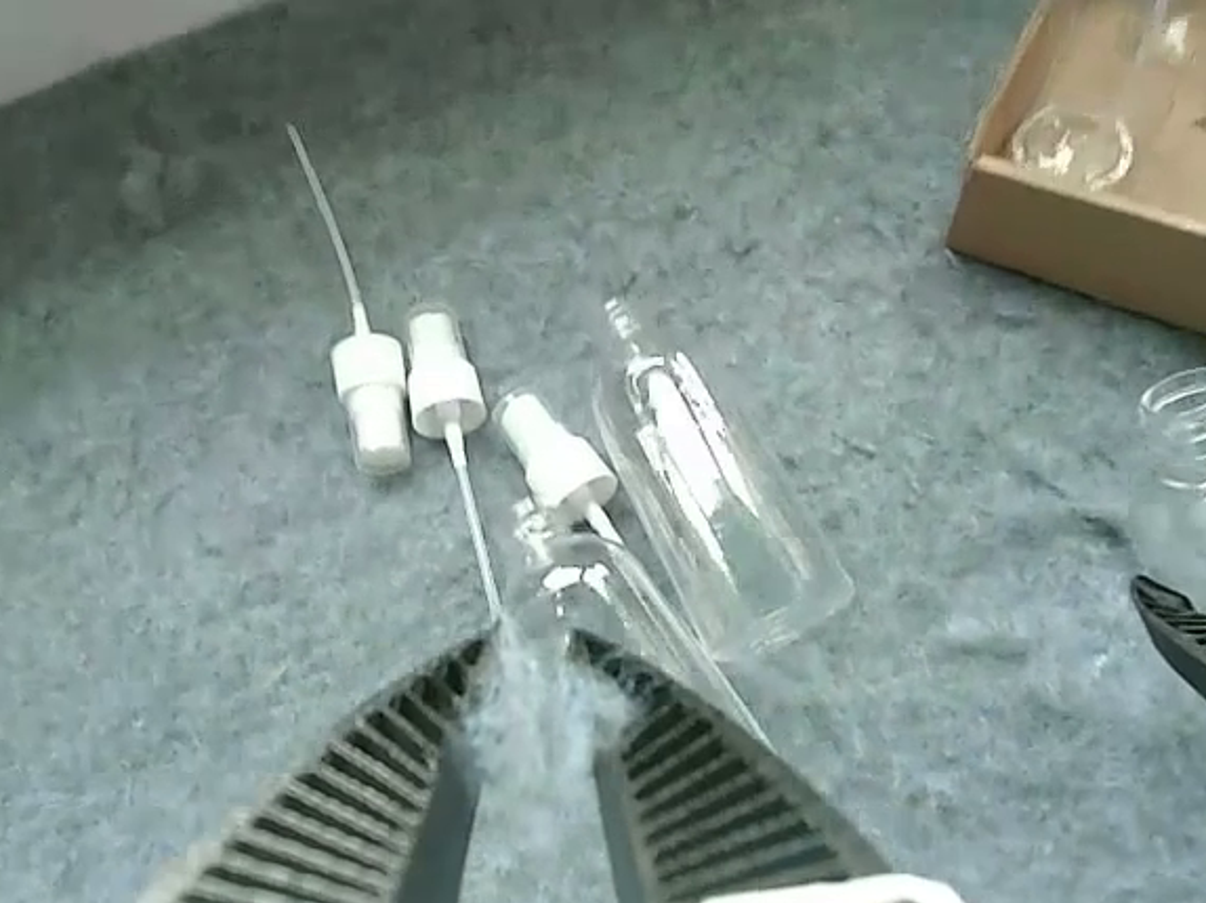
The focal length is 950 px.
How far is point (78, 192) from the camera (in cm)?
37.2
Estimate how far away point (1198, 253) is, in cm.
25.7
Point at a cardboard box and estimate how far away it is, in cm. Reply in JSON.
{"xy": [1141, 246], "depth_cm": 26.5}
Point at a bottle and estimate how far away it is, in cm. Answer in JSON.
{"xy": [755, 572], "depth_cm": 27.4}
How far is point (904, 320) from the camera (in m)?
0.299
